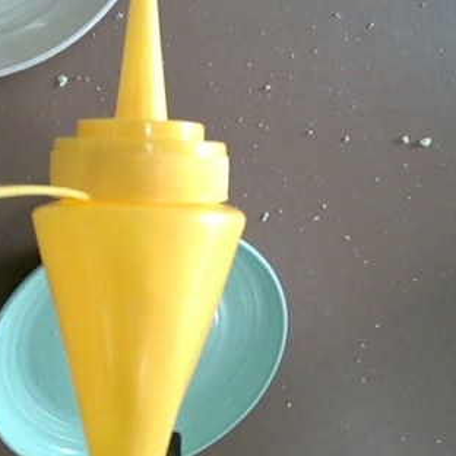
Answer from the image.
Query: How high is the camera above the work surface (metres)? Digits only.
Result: 0.293
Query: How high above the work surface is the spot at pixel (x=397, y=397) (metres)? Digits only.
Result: 0.000
